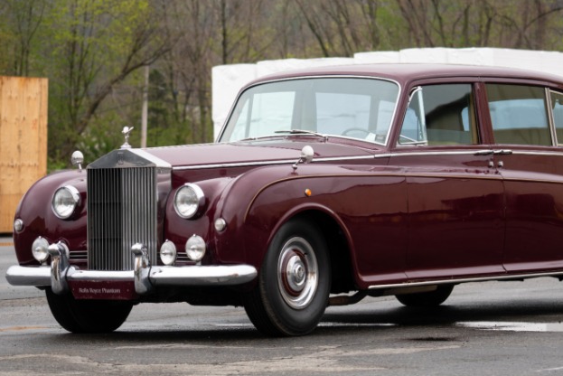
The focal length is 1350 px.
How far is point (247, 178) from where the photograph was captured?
8679mm

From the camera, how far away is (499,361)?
7.52 metres

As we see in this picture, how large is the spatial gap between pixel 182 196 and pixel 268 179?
0.56 meters

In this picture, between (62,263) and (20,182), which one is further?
(20,182)

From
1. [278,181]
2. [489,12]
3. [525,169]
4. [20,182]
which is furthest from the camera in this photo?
[489,12]

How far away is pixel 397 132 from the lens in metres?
9.81

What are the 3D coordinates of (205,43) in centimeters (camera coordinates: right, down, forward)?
(-349, -662, 6178)

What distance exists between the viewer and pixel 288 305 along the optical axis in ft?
29.0

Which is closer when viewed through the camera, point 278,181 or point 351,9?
point 278,181

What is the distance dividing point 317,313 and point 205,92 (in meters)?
53.7

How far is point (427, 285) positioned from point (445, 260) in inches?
10.2

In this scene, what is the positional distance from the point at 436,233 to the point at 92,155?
35.0 metres

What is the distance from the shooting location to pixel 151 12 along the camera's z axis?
60418 millimetres

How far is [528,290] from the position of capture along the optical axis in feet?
45.6

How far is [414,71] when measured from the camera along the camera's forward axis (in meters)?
10.2

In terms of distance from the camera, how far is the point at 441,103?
10.3 m

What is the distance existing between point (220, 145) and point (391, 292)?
5.41 ft

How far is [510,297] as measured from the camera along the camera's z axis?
12.8 metres

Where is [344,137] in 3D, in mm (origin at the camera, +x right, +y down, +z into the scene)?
(464, -368, 9858)

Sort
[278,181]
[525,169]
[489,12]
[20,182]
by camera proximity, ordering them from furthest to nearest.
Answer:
[489,12] > [20,182] > [525,169] > [278,181]

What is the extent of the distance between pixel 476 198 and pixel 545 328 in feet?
3.71

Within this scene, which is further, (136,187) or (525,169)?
(525,169)

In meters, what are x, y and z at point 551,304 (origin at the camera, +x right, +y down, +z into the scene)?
(2.42, 1.04, 12.00)
